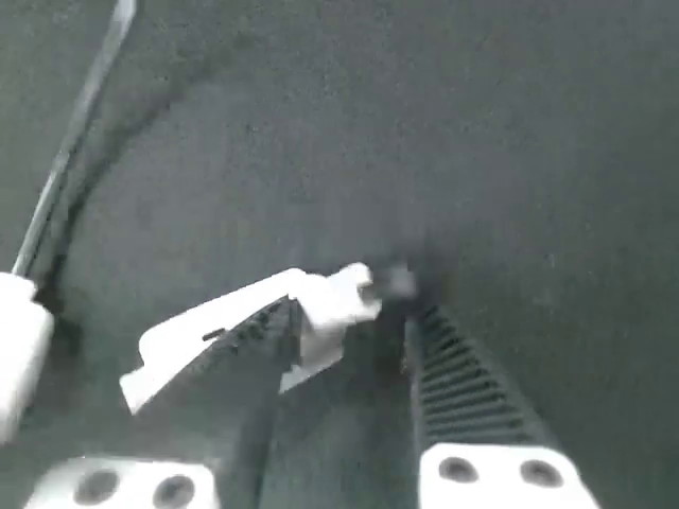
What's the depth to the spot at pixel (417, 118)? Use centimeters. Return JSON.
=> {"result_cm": 16.1}
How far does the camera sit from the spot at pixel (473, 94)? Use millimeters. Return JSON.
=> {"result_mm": 161}
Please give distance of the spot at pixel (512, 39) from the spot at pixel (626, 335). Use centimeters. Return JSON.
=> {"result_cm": 10.2}
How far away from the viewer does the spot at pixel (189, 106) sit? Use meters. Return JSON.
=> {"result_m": 0.169}
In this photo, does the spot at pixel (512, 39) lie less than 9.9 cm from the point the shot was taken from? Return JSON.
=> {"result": false}
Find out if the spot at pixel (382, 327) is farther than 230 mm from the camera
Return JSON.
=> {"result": false}
